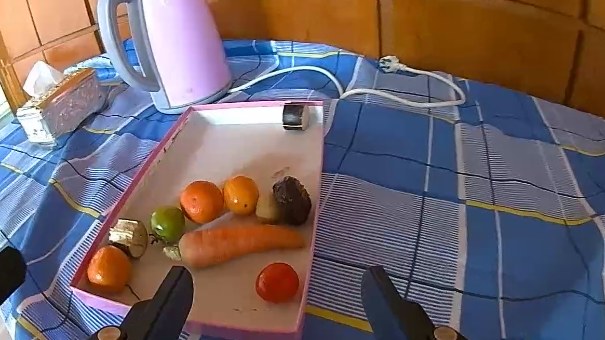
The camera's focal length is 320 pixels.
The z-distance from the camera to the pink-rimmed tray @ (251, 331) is 181 millimeters.
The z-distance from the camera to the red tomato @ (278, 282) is 215 millimeters.
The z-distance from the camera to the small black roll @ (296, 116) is 376 millimeters.
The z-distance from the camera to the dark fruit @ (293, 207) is 257 millimeters.
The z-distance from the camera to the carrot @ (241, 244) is 247 millimeters.
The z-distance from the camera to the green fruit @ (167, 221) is 264 millimeters.
